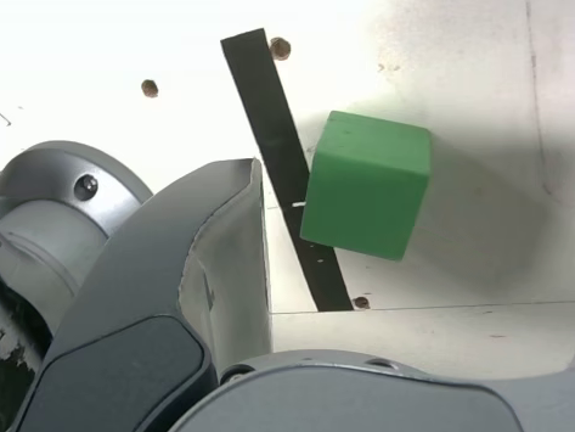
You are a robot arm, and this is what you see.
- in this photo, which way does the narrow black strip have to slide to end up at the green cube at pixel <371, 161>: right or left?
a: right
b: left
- a: right
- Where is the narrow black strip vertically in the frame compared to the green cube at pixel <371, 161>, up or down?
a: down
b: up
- b: up
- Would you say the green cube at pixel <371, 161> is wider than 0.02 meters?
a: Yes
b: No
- a: Yes
